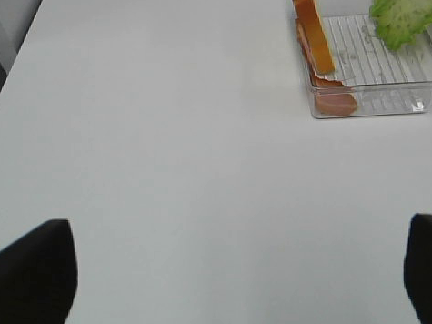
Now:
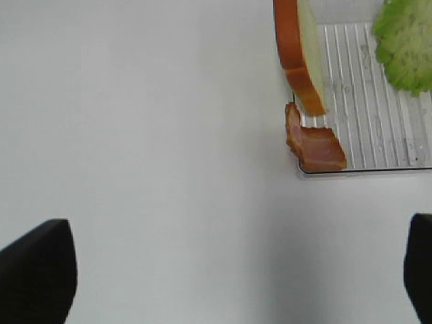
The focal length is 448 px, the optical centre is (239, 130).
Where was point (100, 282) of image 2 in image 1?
[125, 198]
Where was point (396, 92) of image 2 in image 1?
[396, 56]
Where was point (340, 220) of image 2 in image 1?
[355, 148]
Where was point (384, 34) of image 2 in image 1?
[379, 13]
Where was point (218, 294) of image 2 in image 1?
[239, 207]
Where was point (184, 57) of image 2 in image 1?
[209, 41]
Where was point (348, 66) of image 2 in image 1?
[352, 42]
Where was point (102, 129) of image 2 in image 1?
[136, 89]
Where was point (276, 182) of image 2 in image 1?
[293, 121]
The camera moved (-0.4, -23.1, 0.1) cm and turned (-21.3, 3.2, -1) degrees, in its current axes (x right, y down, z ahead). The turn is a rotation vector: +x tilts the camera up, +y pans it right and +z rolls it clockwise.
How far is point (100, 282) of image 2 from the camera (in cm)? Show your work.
Match in image 1: (125, 198)
Lens distortion: small
Without the rotation = (125, 198) rotated by (21.3, -3.2, 1) degrees = (96, 27)
Shift in y = 27 - 282 = -255 px
Pixels from centre = 27 - 130 = -103 px
Depth = (focal length * move down - pixels from centre * move ahead) / shift = (448 * (-23.1) - (-103) * 0.1) / (-255) = (-10348.8 - (-10.3)) / (-255) = -10338.5 / (-255) = 40.5 cm
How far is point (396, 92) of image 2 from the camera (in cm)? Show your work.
Match in image 1: (396, 56)
Lens distortion: small
Without the rotation = (396, 56) rotated by (21.3, -3.2, 1) degrees = (391, -129)
Shift in y = -129 - 92 = -221 px
Pixels from centre = -129 - 130 = -259 px
Depth = (focal length * move down - pixels from centre * move ahead) / shift = (448 * (-23.1) - (-259) * 0.1) / (-221) = (-10348.8 - (-25.9)) / (-221) = -10322.9 / (-221) = 46.7 cm
